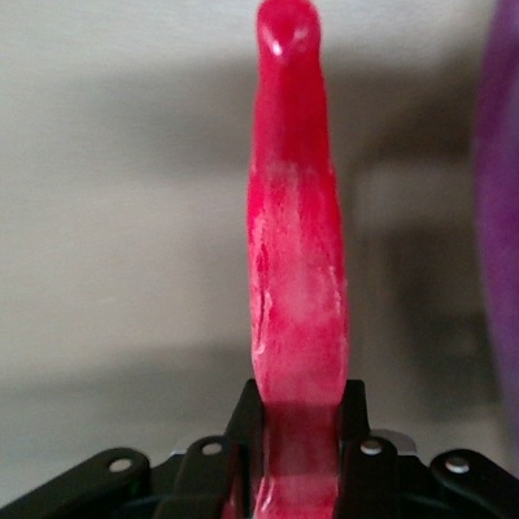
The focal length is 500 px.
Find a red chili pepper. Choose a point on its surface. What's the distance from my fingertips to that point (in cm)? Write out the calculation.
Where the fingertips would meet: at (303, 409), depth ≈ 16.4 cm
Red chili pepper: at (295, 226), depth ≈ 11.0 cm
Ahead = object depth − fingertip depth = 11.0 − 16.4 = -5.4 cm
Right of the fingertips ≈ 0.2 cm
Down from the fingertips ≈ -6.1 cm
Total distance = √(ahead² + right² + down²) = √((-5.4)² + 0.2² + (-6.1)²) = 8.1 cm
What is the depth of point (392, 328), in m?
0.160
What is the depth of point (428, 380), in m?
0.167
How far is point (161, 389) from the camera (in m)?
0.167
